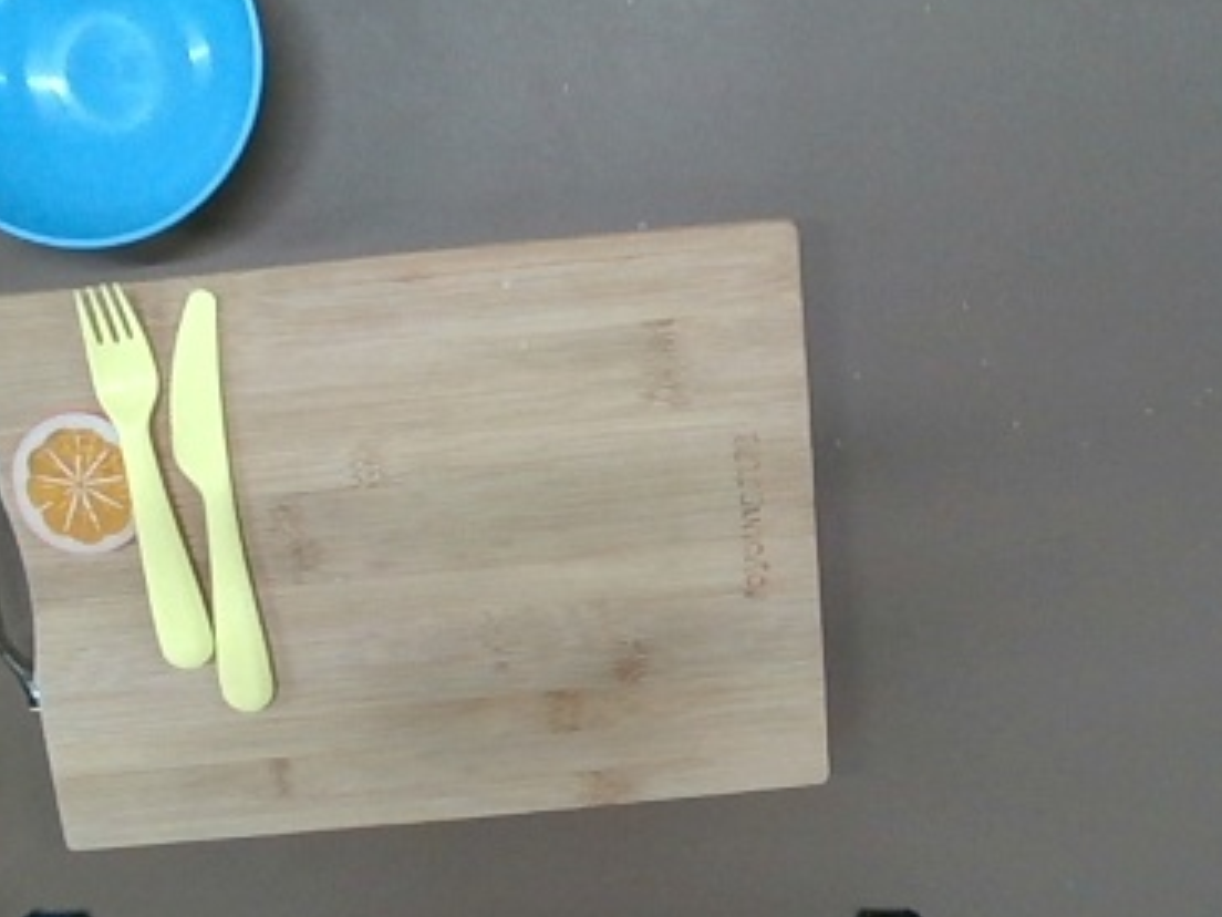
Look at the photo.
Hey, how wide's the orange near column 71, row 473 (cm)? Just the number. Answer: 4.5
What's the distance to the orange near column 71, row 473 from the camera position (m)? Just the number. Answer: 0.515
